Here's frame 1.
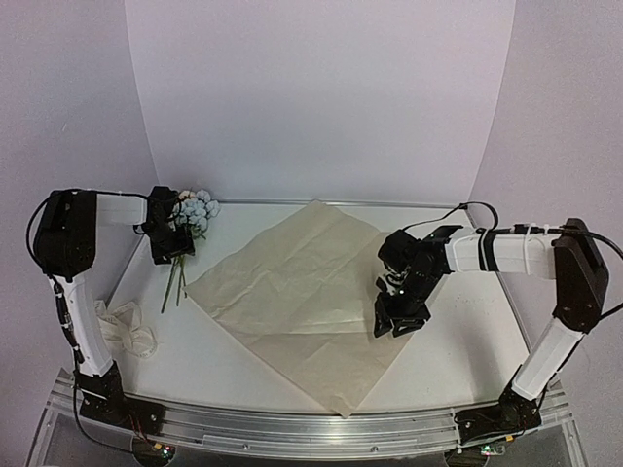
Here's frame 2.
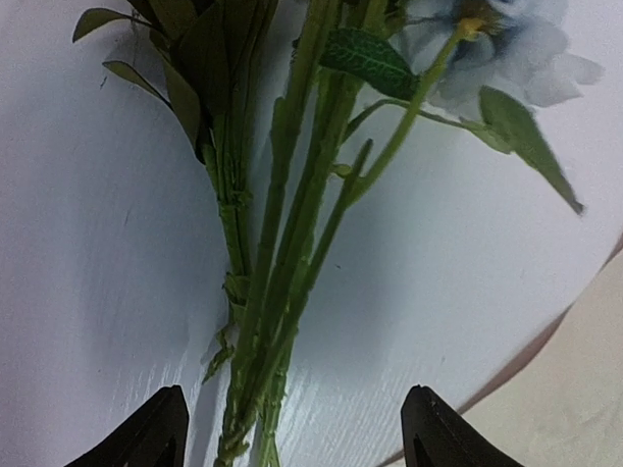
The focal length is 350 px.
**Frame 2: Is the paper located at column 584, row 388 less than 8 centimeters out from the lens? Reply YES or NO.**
NO

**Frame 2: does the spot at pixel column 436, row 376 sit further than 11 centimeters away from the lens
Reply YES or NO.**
YES

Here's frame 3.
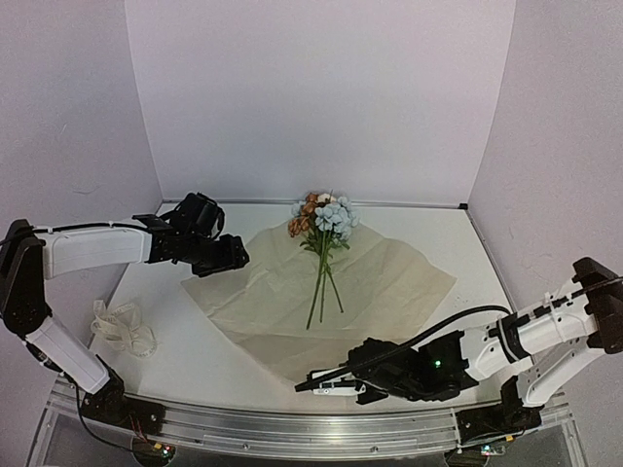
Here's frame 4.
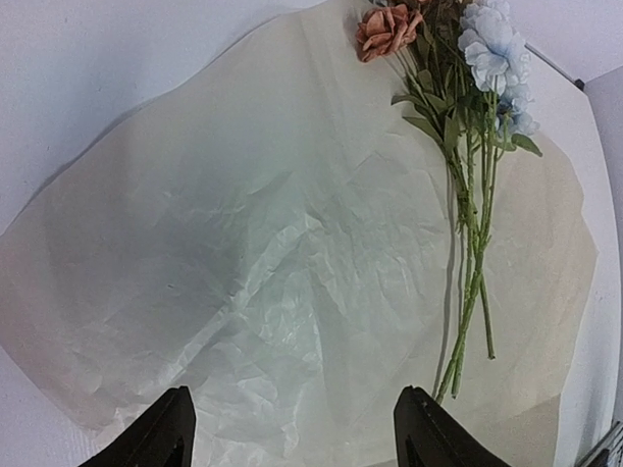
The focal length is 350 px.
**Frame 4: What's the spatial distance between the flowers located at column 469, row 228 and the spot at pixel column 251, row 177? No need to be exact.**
20 centimeters

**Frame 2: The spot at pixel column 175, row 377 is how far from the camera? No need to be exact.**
12 centimeters

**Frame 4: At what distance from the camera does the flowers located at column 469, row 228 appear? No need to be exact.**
30 centimeters

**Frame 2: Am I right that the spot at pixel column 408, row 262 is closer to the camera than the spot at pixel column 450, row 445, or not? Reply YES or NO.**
NO

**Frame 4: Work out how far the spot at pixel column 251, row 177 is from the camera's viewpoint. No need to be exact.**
23 centimeters

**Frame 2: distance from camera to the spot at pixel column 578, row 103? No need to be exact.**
14 centimeters

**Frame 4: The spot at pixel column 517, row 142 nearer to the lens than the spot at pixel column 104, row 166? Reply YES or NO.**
NO

